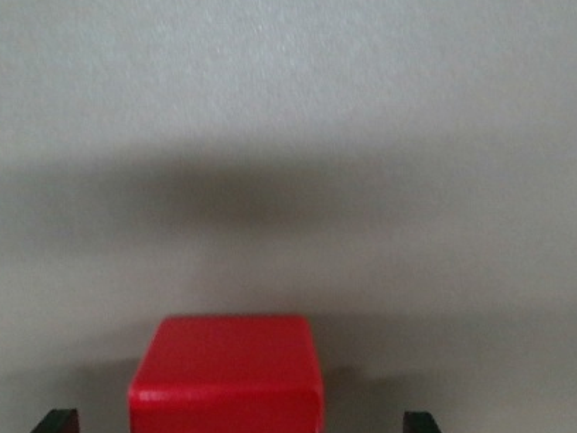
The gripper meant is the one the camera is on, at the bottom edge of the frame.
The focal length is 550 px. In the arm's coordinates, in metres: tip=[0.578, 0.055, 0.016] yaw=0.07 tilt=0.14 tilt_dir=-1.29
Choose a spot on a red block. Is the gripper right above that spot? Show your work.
Red block: pixel (228, 432)
Where the gripper would land: (242, 424)
Offset right in the image ≈ -0.002 m
Offset up in the image ≈ 0.012 m
Image right, in the arm's axes = (cos(yaw), sin(yaw)) = (cos(0.07), sin(0.07)) = (0.998, 0.070)
Image up, in the arm's axes = (-sin(yaw), cos(yaw)) = (-0.070, 0.998)
Move = offset right × image right + offset up × image up = -0.002 × (0.998, 0.070) + 0.012 × (-0.070, 0.998) = (-0.003, 0.012) m
New position = tip + move = (0.578, 0.055) + (-0.003, 0.012) = (0.575, 0.067) m
Length of the move = √((-0.003)² + 0.012²) = 0.012 m
Lined up (within 0.02 m)? 0.012 < 0.02, so yes
